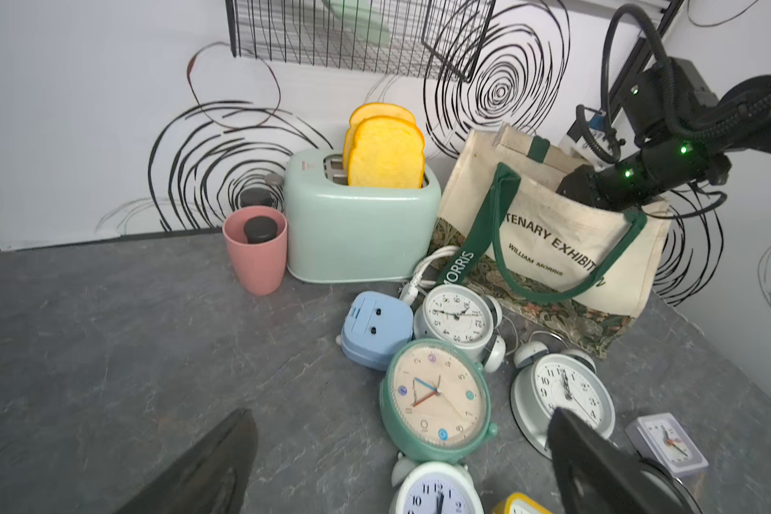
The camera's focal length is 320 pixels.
Was the camera aimed too far right to have the pink cup centred?
Answer:
yes
To centre the pink cup in the next shot, should the wrist yaw left or right?
Answer:
left
If the robot was trying to centre the canvas bag near (582, 251), did its aim overshoot to the left?
Answer:
yes
